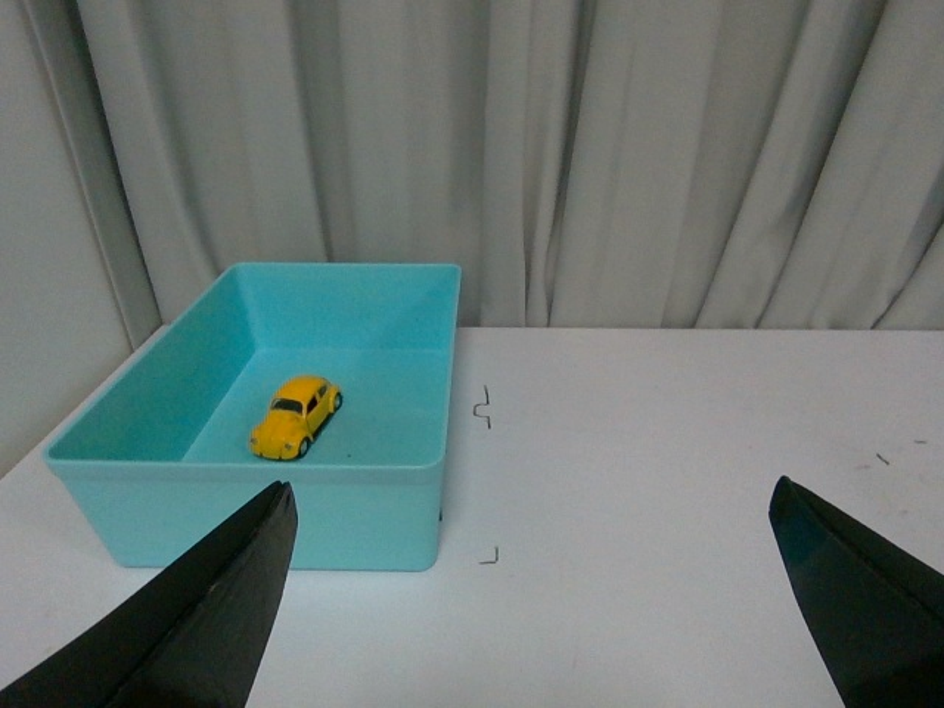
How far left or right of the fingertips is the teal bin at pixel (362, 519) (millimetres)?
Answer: left: 75 mm
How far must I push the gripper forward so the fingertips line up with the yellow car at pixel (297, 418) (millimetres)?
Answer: 308 mm
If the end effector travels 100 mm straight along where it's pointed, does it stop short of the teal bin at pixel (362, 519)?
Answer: yes
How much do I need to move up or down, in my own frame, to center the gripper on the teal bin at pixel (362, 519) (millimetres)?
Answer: down: 192 mm
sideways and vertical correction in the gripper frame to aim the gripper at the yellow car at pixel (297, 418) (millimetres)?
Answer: left: 148 mm, down: 204 mm
